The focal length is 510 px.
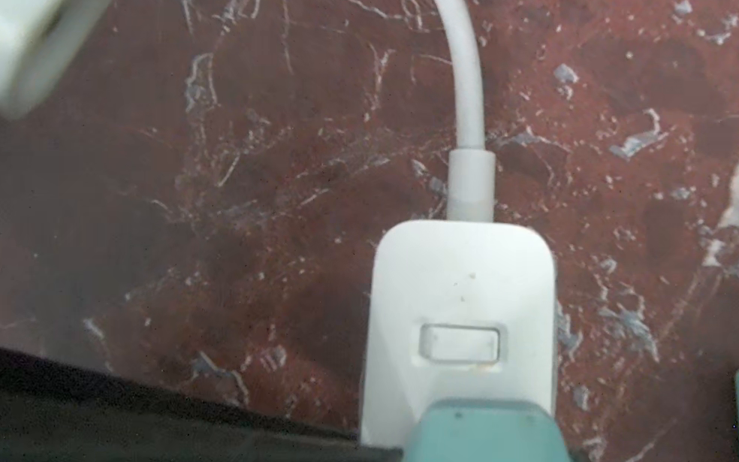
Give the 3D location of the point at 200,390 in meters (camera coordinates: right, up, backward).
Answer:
(-0.042, -0.038, -0.151)

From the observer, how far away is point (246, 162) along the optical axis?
153 millimetres

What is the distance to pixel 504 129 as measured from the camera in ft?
0.439

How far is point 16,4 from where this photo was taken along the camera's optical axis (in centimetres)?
7.8

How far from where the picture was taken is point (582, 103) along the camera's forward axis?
5.06 inches

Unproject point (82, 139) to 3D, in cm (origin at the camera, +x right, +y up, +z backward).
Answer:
(-8.0, 2.6, -16.6)

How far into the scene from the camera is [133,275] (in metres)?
0.159

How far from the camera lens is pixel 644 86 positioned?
0.124 meters

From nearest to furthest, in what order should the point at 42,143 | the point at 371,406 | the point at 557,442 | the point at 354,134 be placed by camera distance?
1. the point at 557,442
2. the point at 371,406
3. the point at 354,134
4. the point at 42,143

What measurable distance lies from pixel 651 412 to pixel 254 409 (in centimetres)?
10.3

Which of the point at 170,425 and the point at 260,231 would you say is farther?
the point at 260,231

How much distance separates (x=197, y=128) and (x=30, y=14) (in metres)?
0.079

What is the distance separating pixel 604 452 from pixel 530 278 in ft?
0.167

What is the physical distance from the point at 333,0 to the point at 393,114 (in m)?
0.038

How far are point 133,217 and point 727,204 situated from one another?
0.164 metres

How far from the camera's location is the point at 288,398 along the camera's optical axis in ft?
0.475

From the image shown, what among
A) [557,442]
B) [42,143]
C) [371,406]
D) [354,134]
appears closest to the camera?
[557,442]

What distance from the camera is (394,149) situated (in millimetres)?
142

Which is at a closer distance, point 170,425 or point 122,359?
point 170,425

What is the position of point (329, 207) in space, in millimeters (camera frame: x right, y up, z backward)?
(-9, 7, -145)

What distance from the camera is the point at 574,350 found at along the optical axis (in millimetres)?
125

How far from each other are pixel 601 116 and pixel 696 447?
83 millimetres

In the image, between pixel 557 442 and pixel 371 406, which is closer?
pixel 557 442
